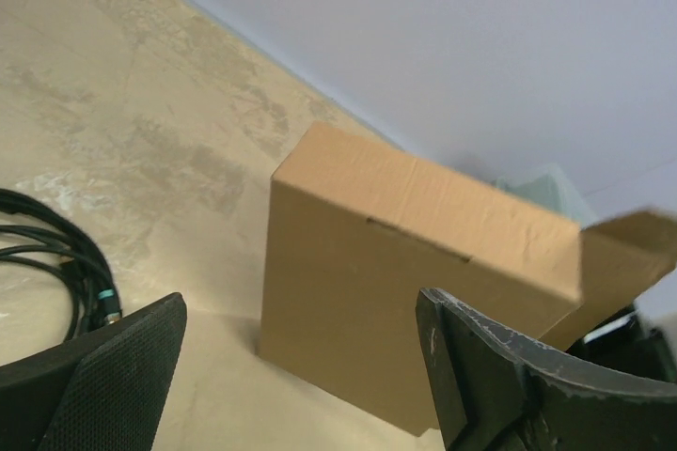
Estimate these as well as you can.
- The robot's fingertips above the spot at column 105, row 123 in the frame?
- No.
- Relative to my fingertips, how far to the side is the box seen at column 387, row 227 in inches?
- Right 1.6in.
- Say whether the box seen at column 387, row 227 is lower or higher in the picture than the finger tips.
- Higher.
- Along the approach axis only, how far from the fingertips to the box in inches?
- 2.8in.
